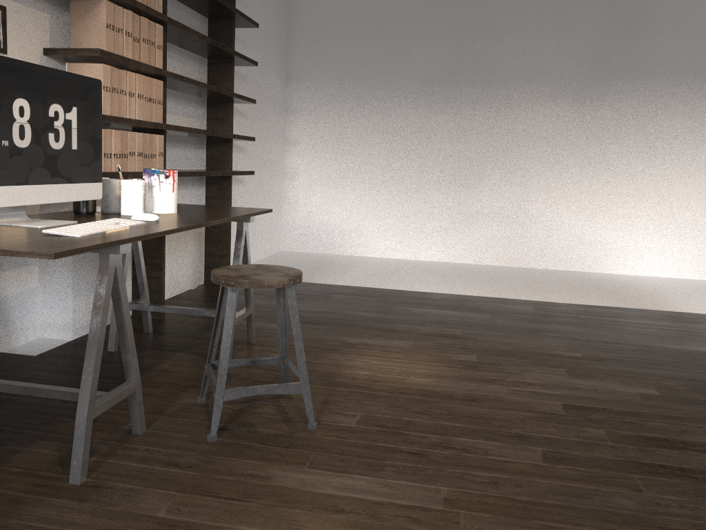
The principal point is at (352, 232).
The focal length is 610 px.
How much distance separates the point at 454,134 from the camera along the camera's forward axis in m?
5.82

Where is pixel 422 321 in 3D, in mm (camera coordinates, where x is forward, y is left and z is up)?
(3589, -407, -522)

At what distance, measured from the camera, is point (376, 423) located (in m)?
2.15

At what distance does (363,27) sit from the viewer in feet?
19.3

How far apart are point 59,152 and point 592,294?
12.8 ft

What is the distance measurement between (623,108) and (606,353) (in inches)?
125

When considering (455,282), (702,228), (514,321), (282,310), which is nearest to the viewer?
(282,310)

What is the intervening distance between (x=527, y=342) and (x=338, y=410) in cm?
140

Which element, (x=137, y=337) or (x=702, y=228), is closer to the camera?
(x=137, y=337)

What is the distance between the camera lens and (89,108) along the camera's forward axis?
2.23 metres

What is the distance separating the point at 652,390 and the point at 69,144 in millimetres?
2511

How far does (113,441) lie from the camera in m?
1.93

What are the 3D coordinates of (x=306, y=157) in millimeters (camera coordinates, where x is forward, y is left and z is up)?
(6104, 465, 753)

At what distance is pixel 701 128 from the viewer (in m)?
5.42

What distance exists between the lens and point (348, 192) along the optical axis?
6.06 m

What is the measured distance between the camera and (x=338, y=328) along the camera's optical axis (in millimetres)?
3375

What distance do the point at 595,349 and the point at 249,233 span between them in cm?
310

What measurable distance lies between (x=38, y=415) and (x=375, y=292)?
2.60m

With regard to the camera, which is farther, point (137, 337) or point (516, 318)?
point (516, 318)

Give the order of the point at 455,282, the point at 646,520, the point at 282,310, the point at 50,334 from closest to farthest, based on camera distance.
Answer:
the point at 646,520, the point at 282,310, the point at 50,334, the point at 455,282

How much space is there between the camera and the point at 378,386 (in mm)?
2504

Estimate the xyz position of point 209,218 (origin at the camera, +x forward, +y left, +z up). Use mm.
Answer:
(2461, 579, 59)

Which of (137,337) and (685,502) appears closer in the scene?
(685,502)
